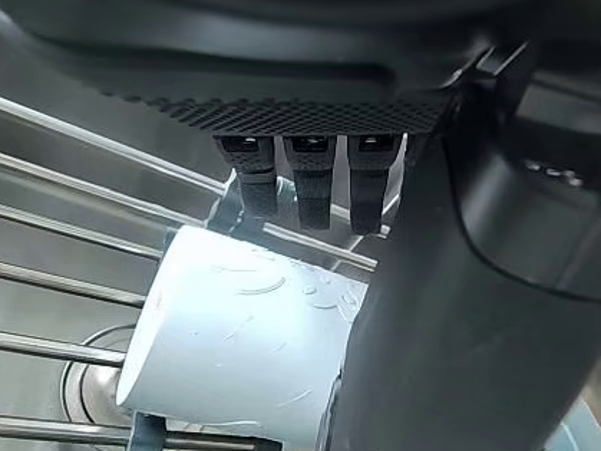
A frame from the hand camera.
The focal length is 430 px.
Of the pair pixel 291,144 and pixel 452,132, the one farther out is pixel 291,144.
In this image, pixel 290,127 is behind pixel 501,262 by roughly one inch.
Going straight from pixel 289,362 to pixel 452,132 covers four inches.
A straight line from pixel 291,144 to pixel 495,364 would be three inches long.
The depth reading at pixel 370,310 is three inches.
